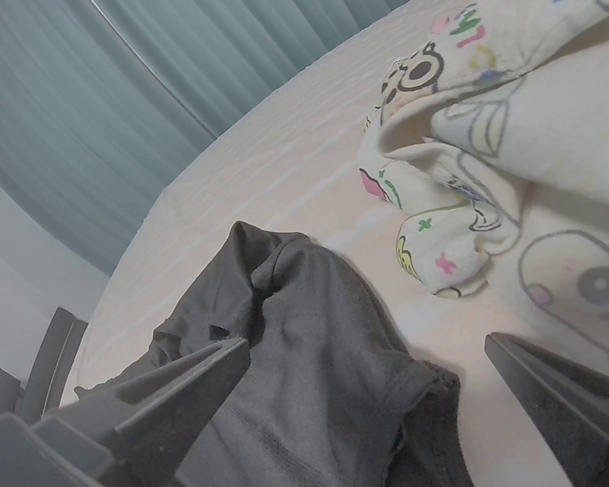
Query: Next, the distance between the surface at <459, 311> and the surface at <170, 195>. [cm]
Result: 104.1 cm.
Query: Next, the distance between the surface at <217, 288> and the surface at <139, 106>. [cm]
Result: 159.1 cm.
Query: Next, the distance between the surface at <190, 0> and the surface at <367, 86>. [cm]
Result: 130.0 cm.
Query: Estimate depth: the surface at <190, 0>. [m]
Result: 0.919 m.
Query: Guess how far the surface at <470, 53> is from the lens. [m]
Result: 0.054 m.
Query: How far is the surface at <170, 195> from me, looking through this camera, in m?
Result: 0.942 m.
